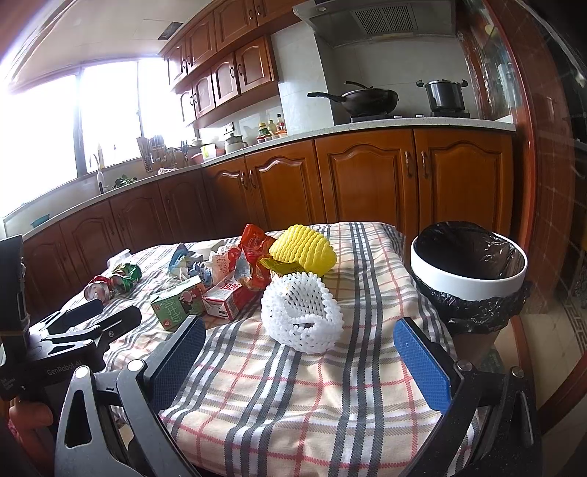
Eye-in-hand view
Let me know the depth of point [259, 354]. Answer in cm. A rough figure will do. 21
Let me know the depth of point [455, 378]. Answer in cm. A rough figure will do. 5
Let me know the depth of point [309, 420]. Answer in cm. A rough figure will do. 13
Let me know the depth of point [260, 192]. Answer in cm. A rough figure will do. 124
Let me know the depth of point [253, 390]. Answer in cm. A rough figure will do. 17
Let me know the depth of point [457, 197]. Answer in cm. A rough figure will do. 73
